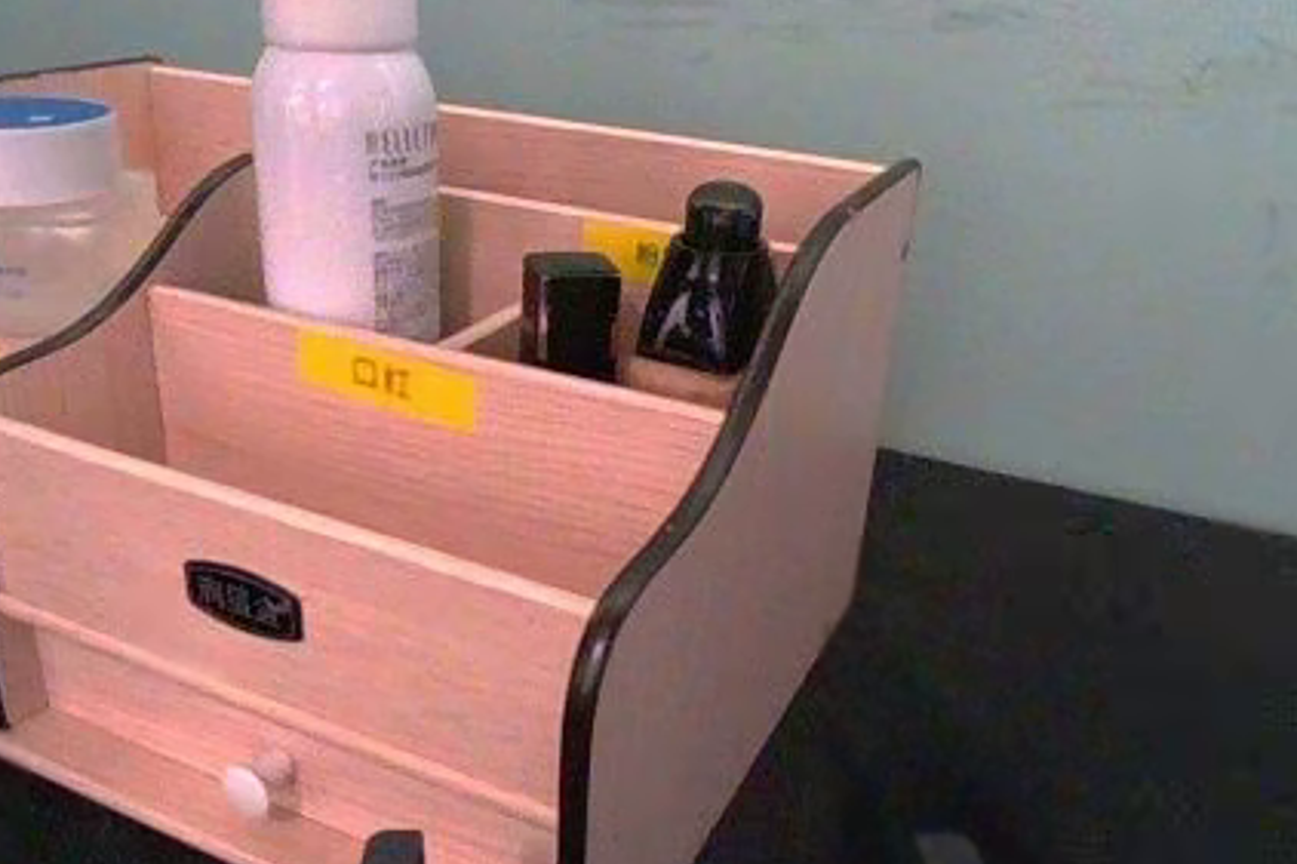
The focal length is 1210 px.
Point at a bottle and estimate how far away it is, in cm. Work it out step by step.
Position in the image: (345, 103)
Opposite edges: (253, 125), (434, 121)
Span in the image = sqrt((434 - 253)^2 + (125 - 121)^2) = 181 px
Actual span: about 4.2 cm
Distance from the camera = focal length * actual span / span in the image = 1210 * 4.2 / 181 = 28.1 cm
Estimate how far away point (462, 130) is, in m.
0.38
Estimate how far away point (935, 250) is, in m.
0.46
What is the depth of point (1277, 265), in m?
0.41
